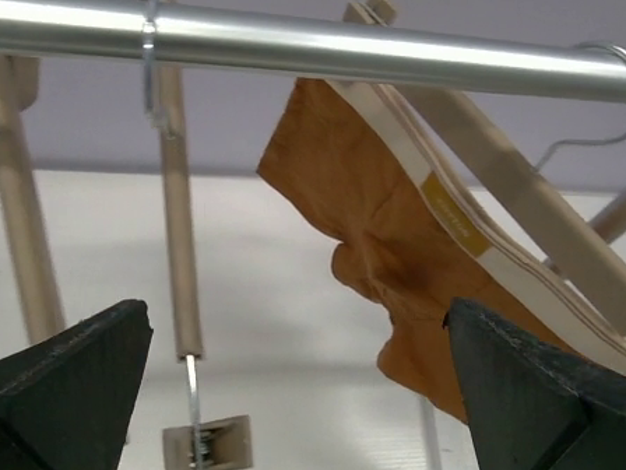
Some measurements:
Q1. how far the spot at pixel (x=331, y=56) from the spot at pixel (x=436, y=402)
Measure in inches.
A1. Around 13.2 inches.

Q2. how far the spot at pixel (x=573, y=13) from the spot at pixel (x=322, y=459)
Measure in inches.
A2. Around 20.0 inches.

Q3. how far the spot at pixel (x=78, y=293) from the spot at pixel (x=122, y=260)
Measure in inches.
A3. Around 2.3 inches.

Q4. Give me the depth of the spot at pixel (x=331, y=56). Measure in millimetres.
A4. 191 millimetres.

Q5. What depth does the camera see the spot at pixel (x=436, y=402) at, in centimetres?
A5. That's 44.2 centimetres.

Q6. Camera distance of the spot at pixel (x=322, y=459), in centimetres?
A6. It's about 55.6 centimetres away.

